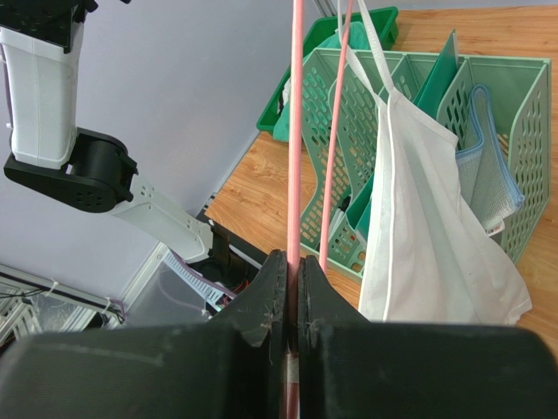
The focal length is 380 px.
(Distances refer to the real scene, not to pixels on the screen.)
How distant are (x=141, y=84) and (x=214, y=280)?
0.464m

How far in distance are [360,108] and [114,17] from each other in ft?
1.813

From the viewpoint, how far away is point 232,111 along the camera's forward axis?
1016 mm

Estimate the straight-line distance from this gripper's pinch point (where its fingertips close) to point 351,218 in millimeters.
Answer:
196

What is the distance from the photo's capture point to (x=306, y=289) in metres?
0.096

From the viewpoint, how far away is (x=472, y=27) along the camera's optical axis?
0.784 meters

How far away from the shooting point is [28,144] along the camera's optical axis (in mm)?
434

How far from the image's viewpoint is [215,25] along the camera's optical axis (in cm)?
91.0

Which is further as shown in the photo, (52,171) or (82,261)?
(82,261)

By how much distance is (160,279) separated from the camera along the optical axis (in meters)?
0.951

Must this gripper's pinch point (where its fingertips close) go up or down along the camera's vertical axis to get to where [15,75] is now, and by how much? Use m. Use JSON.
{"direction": "up", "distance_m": 0.144}

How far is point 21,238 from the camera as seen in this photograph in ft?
2.614

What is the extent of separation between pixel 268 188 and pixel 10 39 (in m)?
0.603

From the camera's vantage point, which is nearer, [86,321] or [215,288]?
[215,288]

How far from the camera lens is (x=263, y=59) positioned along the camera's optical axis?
1.030 meters

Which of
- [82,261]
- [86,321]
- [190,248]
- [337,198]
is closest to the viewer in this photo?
[190,248]

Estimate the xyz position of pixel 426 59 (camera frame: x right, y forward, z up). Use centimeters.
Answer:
(18.1, 44.7, 18.4)

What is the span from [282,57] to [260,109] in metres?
0.161

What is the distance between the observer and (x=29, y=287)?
813mm

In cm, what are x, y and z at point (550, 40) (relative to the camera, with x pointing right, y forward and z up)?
(50.7, 66.7, 31.6)

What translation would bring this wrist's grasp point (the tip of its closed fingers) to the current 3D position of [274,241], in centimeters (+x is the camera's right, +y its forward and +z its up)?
(-1.5, 65.5, -5.1)

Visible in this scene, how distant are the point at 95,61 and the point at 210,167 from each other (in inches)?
14.59

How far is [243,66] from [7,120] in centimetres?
54.4

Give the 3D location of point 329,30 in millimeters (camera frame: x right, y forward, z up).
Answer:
(138, 1011, 488)

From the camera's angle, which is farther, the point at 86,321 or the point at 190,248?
the point at 86,321

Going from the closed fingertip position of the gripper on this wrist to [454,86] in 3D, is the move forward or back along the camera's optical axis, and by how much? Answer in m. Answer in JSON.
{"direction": "forward", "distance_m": 0.254}

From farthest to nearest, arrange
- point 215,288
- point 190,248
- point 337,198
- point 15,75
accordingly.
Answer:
1. point 215,288
2. point 337,198
3. point 190,248
4. point 15,75
